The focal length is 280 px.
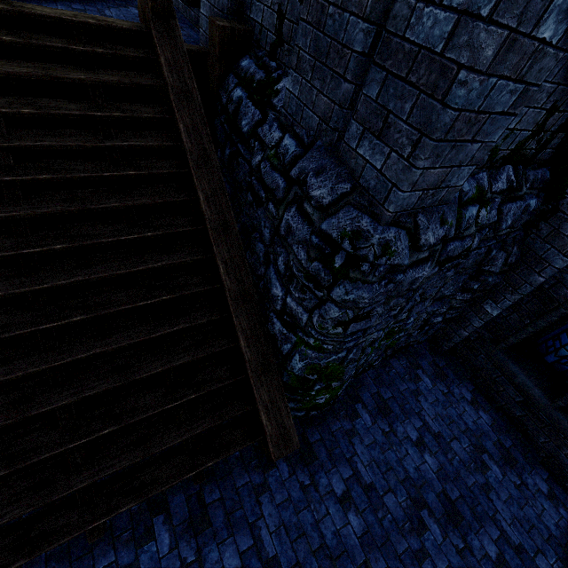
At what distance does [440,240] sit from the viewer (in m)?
2.72

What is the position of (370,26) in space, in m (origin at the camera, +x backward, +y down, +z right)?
(-2.03, -1.84, 0.62)

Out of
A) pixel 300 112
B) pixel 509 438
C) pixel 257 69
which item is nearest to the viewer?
pixel 300 112

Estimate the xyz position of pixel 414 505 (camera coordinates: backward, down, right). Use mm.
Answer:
(-3820, 2979, 1749)

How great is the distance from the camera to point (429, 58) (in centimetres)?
172

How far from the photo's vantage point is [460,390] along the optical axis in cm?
515

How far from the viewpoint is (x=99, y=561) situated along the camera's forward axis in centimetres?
288

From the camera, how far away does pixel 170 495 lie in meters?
3.32

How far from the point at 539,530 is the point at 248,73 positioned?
736cm

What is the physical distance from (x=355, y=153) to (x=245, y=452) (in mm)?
3771

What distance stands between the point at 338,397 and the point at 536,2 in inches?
170

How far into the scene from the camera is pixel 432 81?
173 cm

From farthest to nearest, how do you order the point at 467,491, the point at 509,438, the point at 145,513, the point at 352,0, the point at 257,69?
the point at 509,438 > the point at 467,491 > the point at 257,69 > the point at 145,513 > the point at 352,0

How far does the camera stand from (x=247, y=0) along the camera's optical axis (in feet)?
12.3

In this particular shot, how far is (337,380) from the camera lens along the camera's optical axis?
3793mm

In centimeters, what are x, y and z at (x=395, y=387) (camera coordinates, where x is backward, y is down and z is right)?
(-489, 178, 192)

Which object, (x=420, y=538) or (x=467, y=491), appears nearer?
(x=420, y=538)

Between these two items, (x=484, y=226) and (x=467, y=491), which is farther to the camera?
(x=467, y=491)

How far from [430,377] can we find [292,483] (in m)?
3.10

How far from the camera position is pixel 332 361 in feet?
11.2

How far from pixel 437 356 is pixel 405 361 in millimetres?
791

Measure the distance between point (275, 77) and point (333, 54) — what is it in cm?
132
